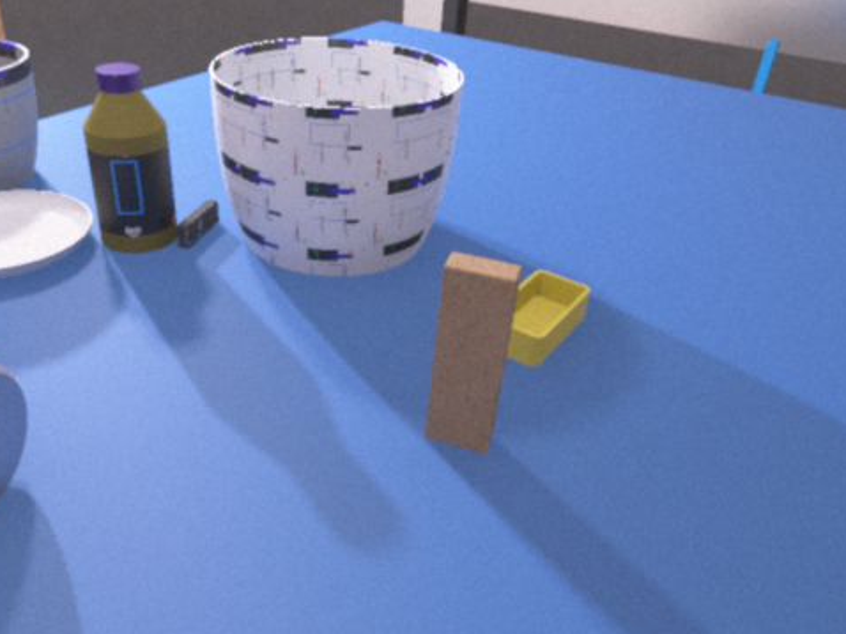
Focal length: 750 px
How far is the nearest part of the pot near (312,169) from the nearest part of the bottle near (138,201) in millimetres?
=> 35 mm
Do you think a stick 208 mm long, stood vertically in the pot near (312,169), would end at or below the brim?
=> nope
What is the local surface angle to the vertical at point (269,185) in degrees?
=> 5°
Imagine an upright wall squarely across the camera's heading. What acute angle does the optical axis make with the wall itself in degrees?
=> 57°
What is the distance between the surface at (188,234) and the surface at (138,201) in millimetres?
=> 45 mm
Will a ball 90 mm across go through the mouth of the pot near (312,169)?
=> yep
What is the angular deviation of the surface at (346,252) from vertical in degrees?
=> 15°
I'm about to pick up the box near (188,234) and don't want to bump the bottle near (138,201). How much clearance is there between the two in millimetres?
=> 8 mm
